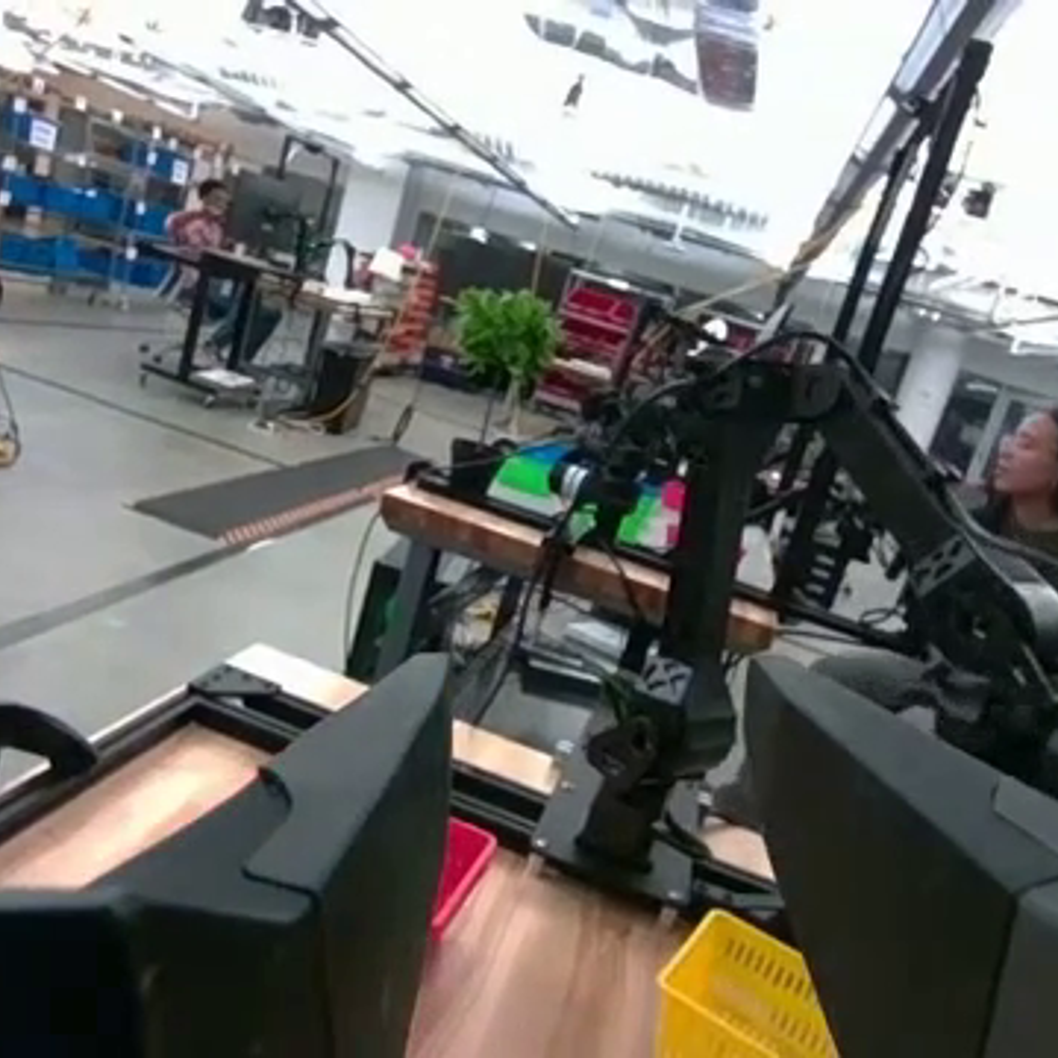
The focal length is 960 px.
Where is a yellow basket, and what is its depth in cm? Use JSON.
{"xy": [739, 1012], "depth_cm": 63.3}
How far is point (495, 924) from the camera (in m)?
0.671
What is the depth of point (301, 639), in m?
3.228
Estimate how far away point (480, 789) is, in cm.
81.8
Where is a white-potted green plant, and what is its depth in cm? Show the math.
Position in the image: (509, 327)
Opposite edges: (469, 366), (558, 342)
Size in pixels = √((558 - 469)² + (366 - 342)²) = 92 px
Real size ≈ 19.6 cm
Distance from the camera = focal length · real size / size in pixels = 960 · 19.6 / 92 = 204.5 cm
